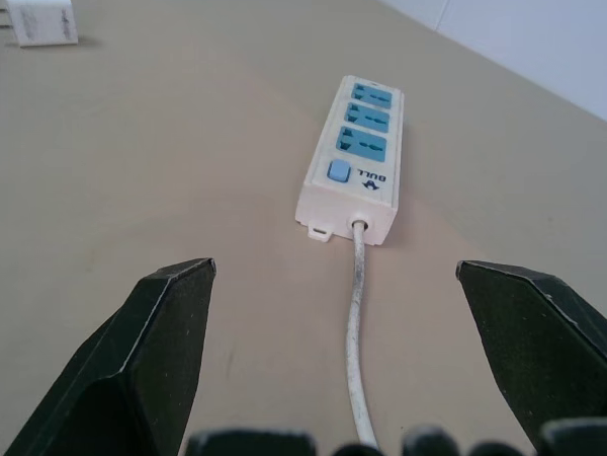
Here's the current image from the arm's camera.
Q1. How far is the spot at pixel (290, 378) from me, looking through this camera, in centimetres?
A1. roughly 18.9 centimetres

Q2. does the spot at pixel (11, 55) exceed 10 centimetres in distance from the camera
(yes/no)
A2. yes

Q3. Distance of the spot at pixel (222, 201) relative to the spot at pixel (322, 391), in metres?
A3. roughly 0.139 metres

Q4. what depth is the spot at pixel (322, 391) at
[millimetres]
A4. roughly 188 millimetres

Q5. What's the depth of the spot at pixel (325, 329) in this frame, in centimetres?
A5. roughly 21.3 centimetres

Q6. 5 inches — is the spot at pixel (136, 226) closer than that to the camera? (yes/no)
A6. no

